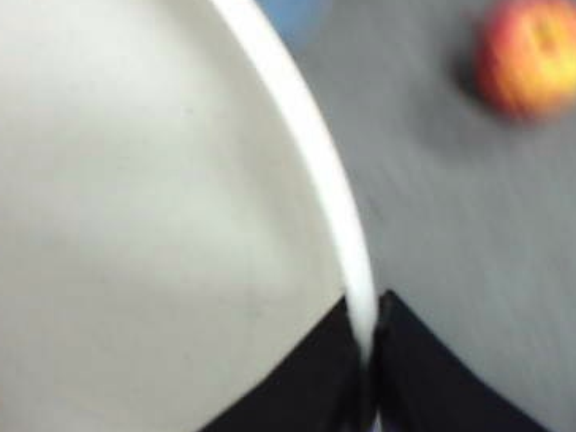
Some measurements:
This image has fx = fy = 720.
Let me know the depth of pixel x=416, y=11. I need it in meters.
0.518 meters
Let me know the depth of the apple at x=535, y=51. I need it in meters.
0.420 meters
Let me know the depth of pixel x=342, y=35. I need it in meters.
0.519 meters
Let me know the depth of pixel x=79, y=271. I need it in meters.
0.186 meters
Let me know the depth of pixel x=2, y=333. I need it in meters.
0.206 meters
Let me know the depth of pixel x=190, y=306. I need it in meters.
0.173 meters
